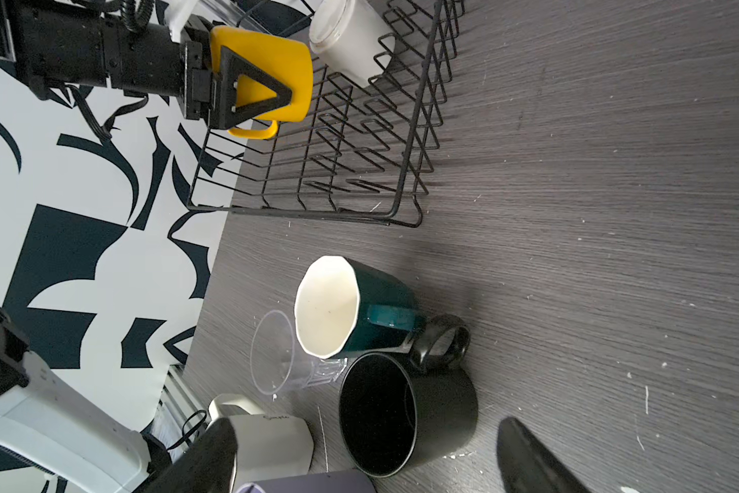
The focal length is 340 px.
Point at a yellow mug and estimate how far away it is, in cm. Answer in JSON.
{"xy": [282, 56], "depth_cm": 35.0}
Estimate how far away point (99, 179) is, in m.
0.606
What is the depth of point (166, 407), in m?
0.687
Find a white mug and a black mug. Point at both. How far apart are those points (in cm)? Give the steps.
White mug: at (275, 446), depth: about 37.2 cm
Black mug: at (390, 391), depth: about 32.2 cm
Gap in the image plane: about 14.4 cm
Depth gap = 37.2 - 32.2 = 5.0 cm
Straight-line distance = sqrt(gap in the image plane^2 + depth gap^2) = sqrt(14.4^2 + 5.0^2) = 15.2 cm
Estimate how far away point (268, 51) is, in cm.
34.3
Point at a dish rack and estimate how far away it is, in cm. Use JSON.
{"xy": [343, 166], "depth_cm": 48.7}
